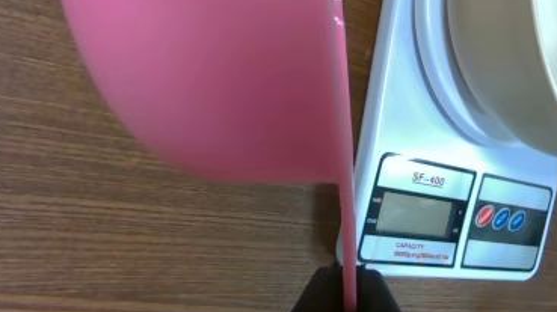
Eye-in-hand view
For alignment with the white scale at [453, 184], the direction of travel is right.
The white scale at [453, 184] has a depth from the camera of 26.5 centimeters.
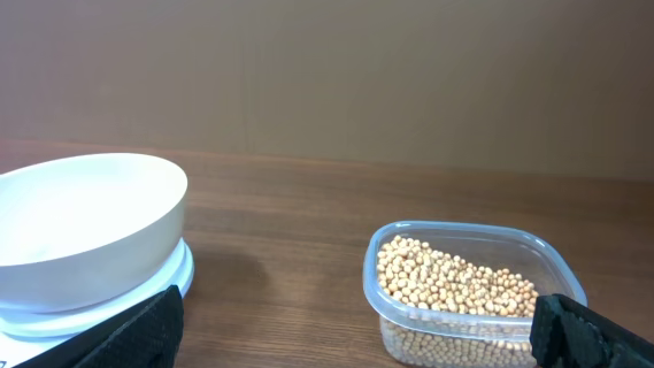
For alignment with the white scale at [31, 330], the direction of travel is left.
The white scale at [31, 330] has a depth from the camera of 25.8 centimeters.
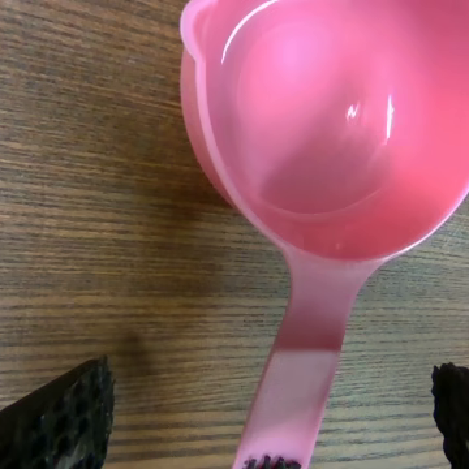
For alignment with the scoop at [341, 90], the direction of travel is right.
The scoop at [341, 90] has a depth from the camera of 11.1 centimeters.
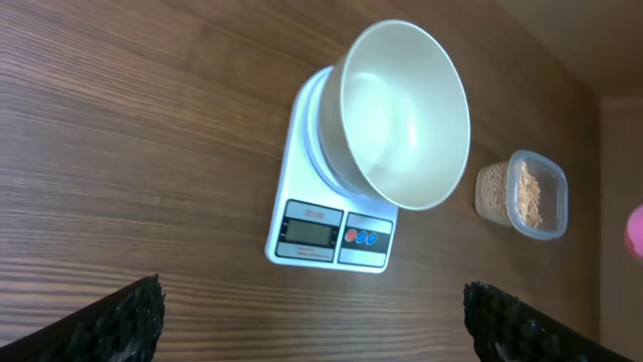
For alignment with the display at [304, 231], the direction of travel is left.
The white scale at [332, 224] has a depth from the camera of 33.3 centimeters.
